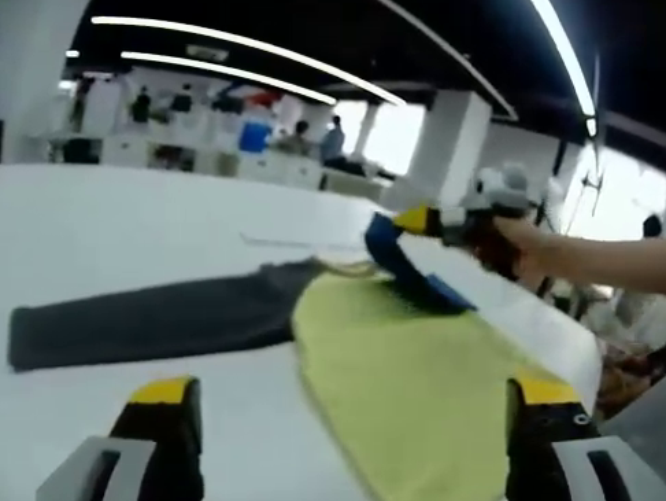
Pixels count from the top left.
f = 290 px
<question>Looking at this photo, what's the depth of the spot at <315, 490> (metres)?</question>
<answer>0.142 m.</answer>
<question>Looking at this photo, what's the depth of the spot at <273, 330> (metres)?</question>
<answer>0.289 m.</answer>
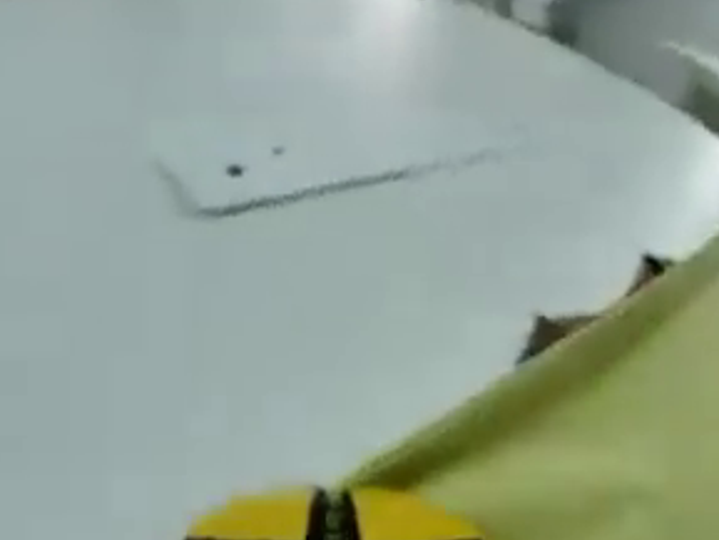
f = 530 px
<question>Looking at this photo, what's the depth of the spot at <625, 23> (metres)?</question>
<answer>3.674 m.</answer>
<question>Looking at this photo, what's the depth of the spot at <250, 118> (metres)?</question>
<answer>0.312 m.</answer>
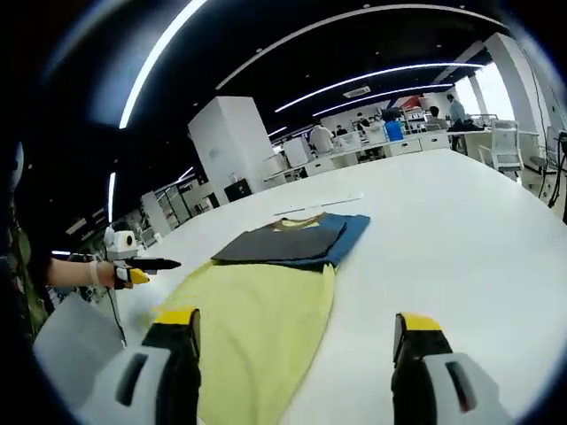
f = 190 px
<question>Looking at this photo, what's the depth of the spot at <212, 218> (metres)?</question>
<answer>1.111 m.</answer>
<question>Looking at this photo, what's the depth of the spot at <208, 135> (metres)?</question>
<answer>2.702 m.</answer>
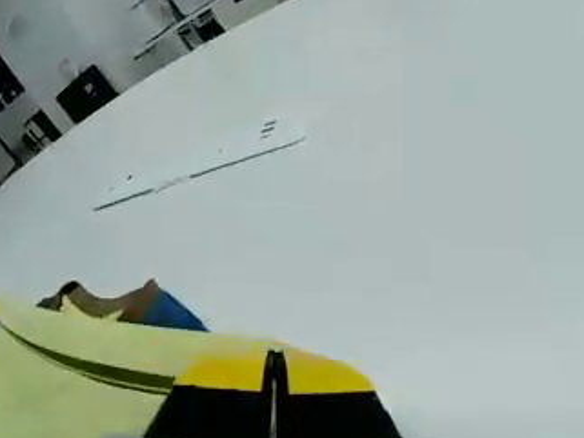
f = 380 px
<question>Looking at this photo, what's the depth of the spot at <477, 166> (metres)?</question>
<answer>0.178 m.</answer>
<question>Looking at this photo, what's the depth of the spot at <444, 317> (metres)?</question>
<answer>0.137 m.</answer>
